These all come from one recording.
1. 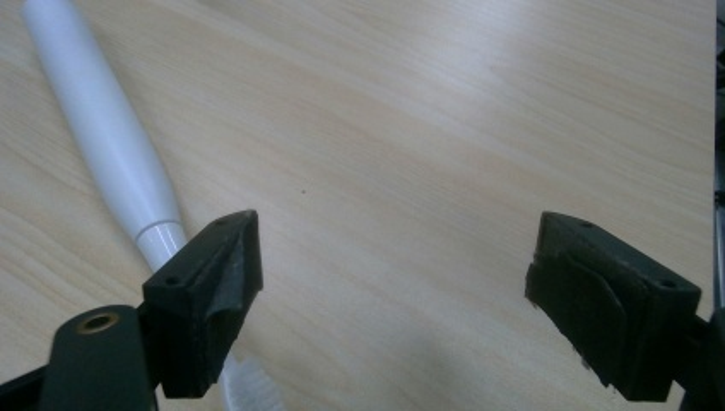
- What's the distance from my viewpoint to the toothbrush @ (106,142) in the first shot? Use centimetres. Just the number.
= 15.3
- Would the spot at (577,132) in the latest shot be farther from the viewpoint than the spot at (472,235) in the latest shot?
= yes
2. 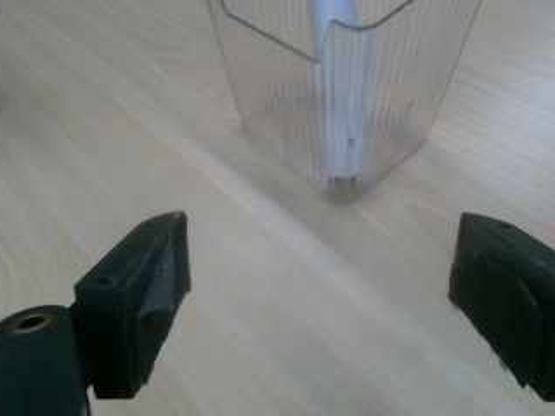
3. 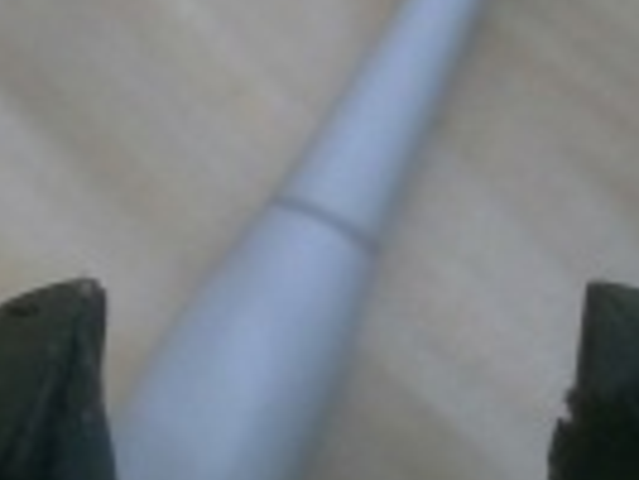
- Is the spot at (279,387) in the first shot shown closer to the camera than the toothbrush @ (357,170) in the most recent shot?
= yes
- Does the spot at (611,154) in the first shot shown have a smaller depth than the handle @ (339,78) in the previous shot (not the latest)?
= no
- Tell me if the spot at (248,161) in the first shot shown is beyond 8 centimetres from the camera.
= yes
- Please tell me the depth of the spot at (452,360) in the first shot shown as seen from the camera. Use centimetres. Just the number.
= 13.7
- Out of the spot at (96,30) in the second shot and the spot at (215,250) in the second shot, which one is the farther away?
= spot at (96,30) in the second shot
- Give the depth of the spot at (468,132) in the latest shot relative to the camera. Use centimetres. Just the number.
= 15.8
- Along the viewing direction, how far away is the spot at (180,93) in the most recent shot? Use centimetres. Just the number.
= 15.6
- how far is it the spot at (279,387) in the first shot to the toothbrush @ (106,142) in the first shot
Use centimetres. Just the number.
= 12.0
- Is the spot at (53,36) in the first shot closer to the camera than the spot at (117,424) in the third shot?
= no
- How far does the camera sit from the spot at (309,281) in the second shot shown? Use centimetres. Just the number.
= 18.9
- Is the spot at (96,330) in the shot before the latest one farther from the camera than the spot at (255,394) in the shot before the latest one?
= no
